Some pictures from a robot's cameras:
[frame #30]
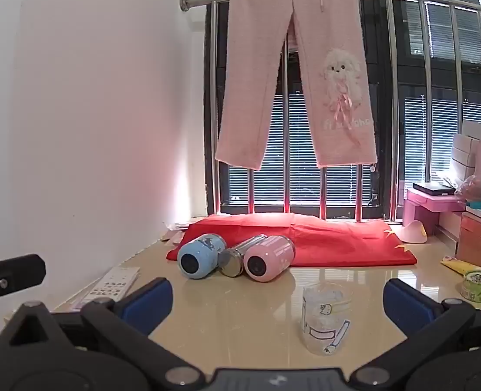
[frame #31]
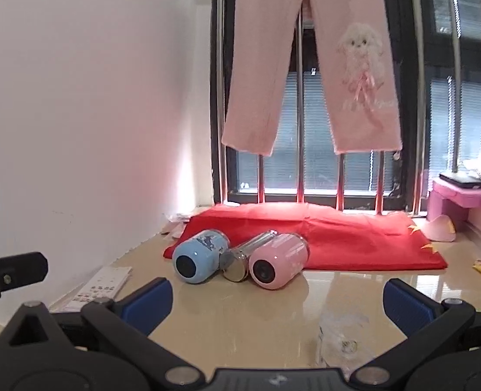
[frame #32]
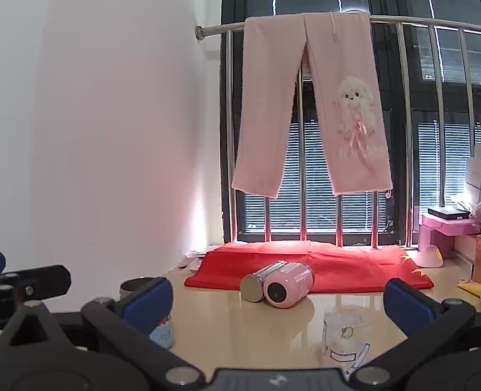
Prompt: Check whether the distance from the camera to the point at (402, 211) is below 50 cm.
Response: Nope

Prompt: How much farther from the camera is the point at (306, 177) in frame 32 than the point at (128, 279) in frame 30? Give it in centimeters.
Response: 48.5 cm

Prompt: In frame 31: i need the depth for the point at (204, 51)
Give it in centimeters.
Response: 110.5 cm

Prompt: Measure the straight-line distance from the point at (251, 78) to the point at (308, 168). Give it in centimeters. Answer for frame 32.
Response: 38.9 cm

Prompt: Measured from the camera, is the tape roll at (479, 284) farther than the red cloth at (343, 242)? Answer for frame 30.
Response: Nope

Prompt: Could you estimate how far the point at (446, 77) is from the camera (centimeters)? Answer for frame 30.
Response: 97.2 cm

